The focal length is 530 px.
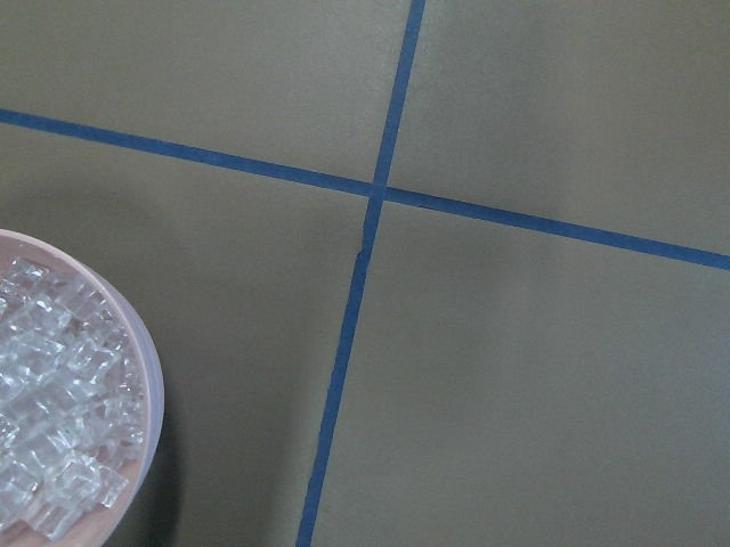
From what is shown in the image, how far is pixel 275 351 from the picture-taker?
1.226ft

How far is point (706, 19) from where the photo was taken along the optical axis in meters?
0.39

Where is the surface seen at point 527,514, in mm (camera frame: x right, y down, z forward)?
(112, 169, 367)

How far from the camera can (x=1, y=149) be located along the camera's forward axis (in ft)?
1.25

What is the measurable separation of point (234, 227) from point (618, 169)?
28.1cm

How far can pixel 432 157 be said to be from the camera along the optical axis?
0.38m

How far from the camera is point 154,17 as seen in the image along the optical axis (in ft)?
1.28

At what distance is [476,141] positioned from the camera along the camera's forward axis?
0.38 metres

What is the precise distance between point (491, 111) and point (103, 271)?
0.30m

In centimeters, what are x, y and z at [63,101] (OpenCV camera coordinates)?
(-22.2, -12.4, 38.5)

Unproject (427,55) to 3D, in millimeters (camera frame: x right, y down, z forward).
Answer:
(45, -159, 388)

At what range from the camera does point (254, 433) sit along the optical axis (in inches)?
14.56

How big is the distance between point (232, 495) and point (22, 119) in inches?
12.26

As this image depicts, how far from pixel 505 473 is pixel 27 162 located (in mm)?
408

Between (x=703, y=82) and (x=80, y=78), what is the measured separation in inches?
18.04

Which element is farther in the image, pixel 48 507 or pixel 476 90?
pixel 476 90

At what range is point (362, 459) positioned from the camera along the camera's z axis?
369 millimetres

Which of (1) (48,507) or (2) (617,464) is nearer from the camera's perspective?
(1) (48,507)

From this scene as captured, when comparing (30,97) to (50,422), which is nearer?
(50,422)

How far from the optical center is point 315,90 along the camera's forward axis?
38.6 cm

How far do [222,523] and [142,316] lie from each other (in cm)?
15.5
